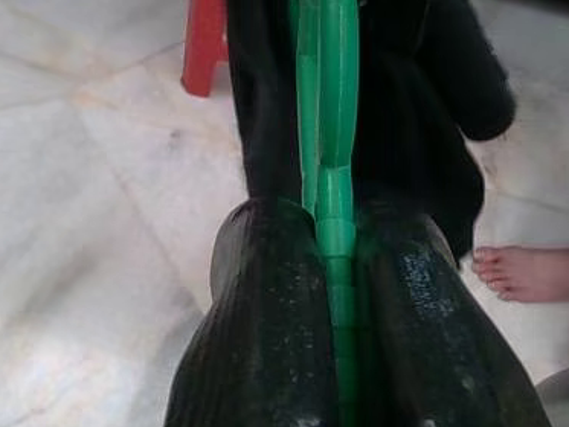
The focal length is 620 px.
Input: Report the depth value at the spot at pixel (17,171). Give it in meters.
Output: ~0.958 m
Input: Is it more than 0.5 m from the camera to the spot at pixel (0,240)? (Y/N)
Output: Y
Input: What's the depth to the spot at pixel (119,282)? Give it in meters.
Output: ~0.896 m
Input: Please report the distance between the lens and the spot at pixel (534,238). Give it in meters.
Output: ~1.026 m
Input: The spot at pixel (397,365) is how far from the camera? Give it in meters.
Output: ~0.061 m
Input: Looking at this photo, what's the depth of the spot at pixel (25,334)? Give it in meters.
Output: ~0.849 m
Input: how far the spot at pixel (60,285) from the spot at pixel (534,238)
Give it in meters.
Output: ~0.748 m
